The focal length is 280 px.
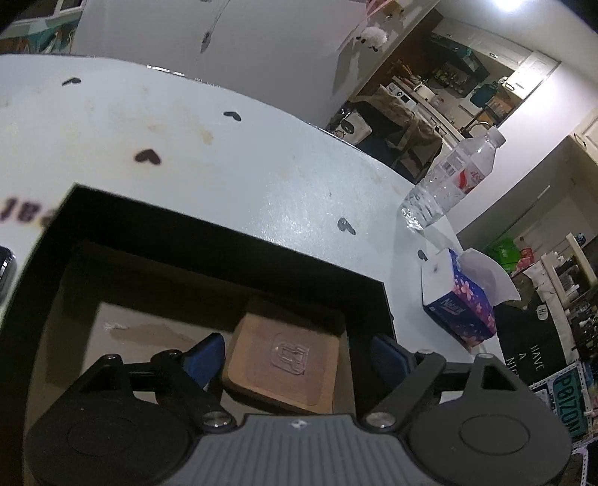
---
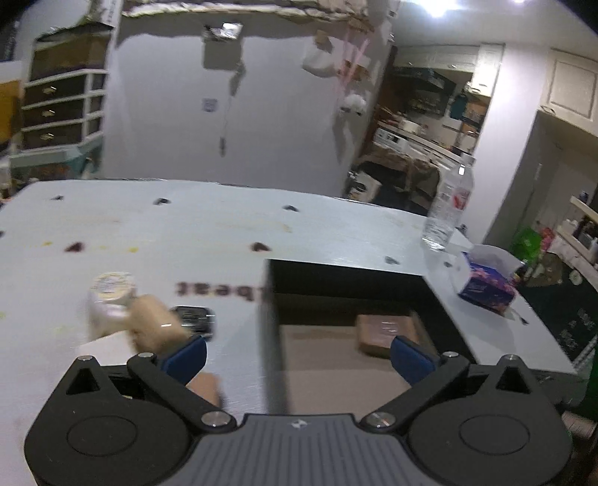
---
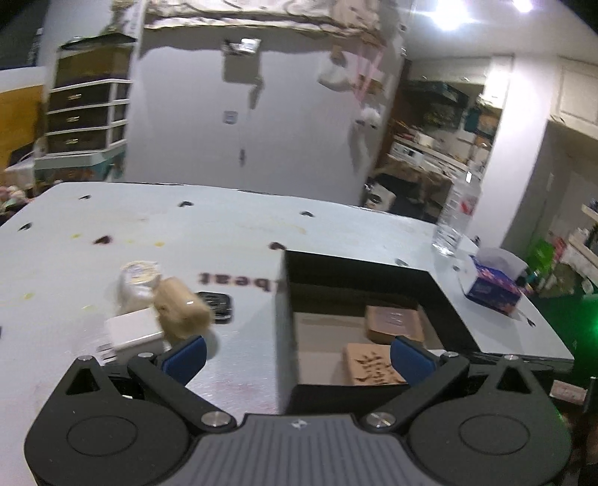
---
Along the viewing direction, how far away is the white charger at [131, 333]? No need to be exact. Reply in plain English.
I'd say 8 inches.
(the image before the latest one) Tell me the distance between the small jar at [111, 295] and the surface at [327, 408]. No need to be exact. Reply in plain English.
About 10 inches.
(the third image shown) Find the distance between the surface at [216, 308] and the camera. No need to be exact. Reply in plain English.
It's roughly 11 inches from the lens.
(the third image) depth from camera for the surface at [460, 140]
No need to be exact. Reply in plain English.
Estimated at 93 inches.
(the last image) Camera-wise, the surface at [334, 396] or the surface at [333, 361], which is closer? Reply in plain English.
The surface at [334, 396] is the nearer one.
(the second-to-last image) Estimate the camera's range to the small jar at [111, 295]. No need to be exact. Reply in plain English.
About 10 inches from the camera.
